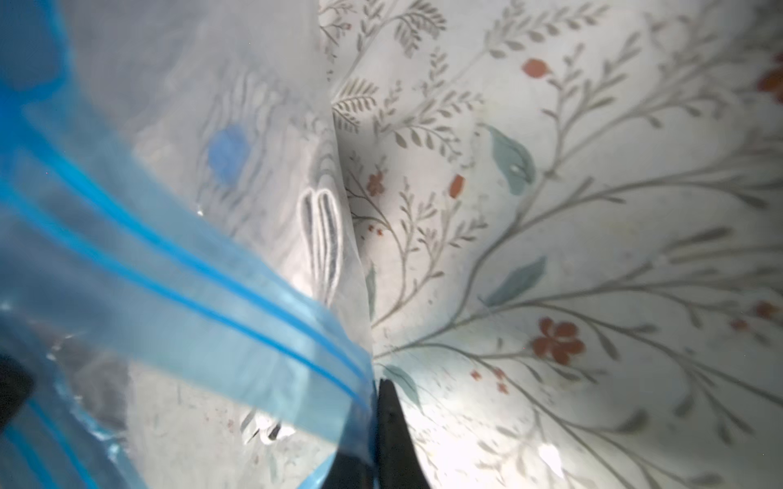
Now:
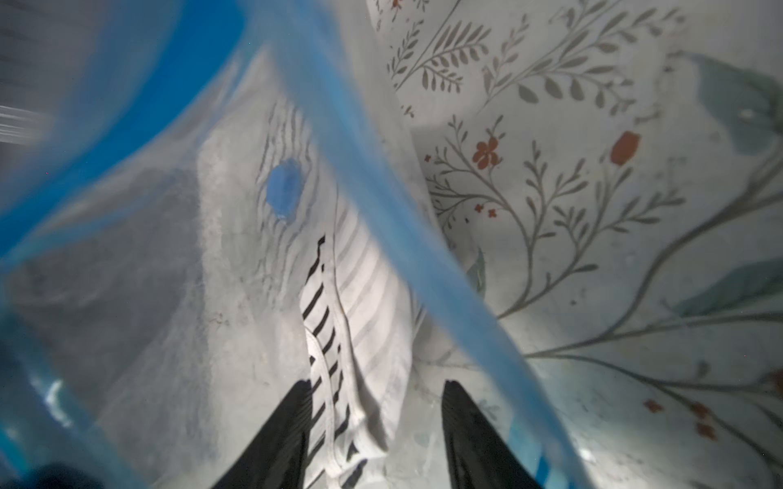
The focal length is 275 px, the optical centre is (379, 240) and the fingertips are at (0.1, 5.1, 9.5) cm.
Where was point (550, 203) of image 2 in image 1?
[415, 225]
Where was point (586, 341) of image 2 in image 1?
[438, 331]
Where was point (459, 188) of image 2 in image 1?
[357, 211]
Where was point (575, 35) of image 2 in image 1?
[428, 101]
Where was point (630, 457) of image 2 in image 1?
[465, 416]
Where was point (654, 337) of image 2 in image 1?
[475, 323]
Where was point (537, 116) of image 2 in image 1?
[406, 158]
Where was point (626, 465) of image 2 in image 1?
[462, 424]
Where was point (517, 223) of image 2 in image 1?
[395, 240]
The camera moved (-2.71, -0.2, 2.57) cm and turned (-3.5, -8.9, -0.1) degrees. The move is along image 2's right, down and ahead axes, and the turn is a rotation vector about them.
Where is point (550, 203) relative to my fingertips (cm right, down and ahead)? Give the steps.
In image 1: (415, 225)
Lens distortion: small
Corrected for the turn = (415, 225) rotated by (3.5, 8.9, 0.1) degrees = (460, 207)
Shift in x = 460 - 550 = -90 px
Pixels from centre = 460 - 379 = 81 px
Depth = (focal length · move right - pixels from centre · move ahead) / shift = (275 · (-2.71) - 81 · 2.57) / (-90) = (-745.25 - 208.17) / (-90) = -953.42 / (-90) = 10.6 cm
Right of the camera = (x - centre x) · depth / focal length = (550 - 379) · 10.6 / 275 = 6.6 cm
Down from the camera = (y - centre y) · depth / focal length = (203 - 240) · 10.6 / 275 = -1.4 cm
From the fingertips = (right, down, depth) - fingertips = (6.6, -1.4, 10.6) - (0.1, 5.1, 9.5) = (6.5, -6.5, 1.1) cm
Between the fingers? no
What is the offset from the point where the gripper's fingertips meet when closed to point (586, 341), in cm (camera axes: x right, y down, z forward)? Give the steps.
In image 1: (438, 331)
Lens distortion: small
Corrected for the turn = (438, 331) rotated by (3.5, 8.9, 0.1) degrees = (483, 317)
Shift in x = 483 - 586 = -103 px
Pixels from centre = 483 - 379 = 104 px
Depth = (focal length · move right - pixels from centre · move ahead) / shift = (275 · (-2.71) - 104 · 2.57) / (-103) = (-745.25 - 267.28) / (-103) = -1012.53 / (-103) = 9.8 cm
Right of the camera ≈ 7.4 cm
Down from the camera ≈ 3.4 cm
From the fingertips = (right, down, depth) - fingertips = (7.4, 3.4, 9.8) - (0.1, 5.1, 9.5) = (7.3, -1.7, 0.3) cm
Between the fingers? no
